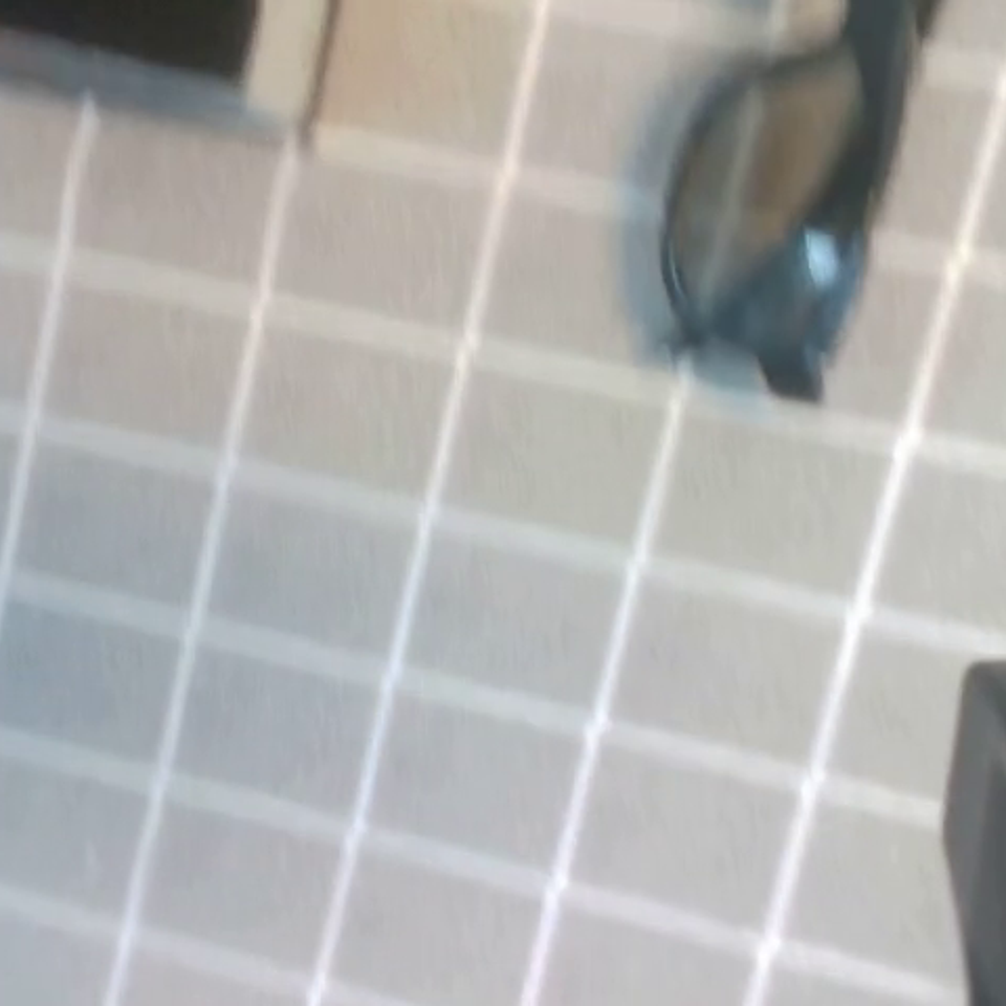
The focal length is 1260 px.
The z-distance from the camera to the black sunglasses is 26.7 cm.
